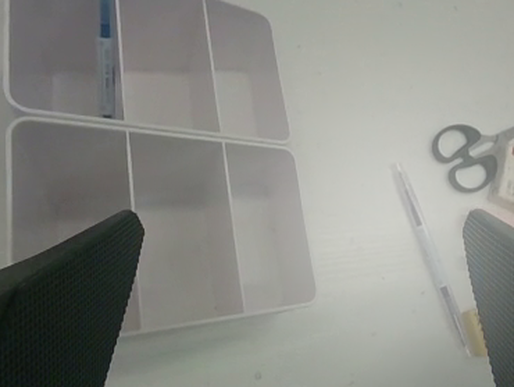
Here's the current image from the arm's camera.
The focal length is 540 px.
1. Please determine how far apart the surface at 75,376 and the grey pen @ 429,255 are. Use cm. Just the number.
32.8
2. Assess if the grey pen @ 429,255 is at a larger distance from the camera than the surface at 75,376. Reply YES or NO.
YES
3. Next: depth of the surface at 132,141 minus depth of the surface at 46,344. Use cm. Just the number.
16.8
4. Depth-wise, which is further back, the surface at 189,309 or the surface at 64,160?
surface at 189,309
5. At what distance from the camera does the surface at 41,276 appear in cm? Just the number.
10.5
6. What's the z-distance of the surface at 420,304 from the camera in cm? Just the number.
39.6
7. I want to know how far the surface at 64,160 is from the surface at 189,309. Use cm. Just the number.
13.4
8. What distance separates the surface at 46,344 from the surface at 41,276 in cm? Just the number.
1.3
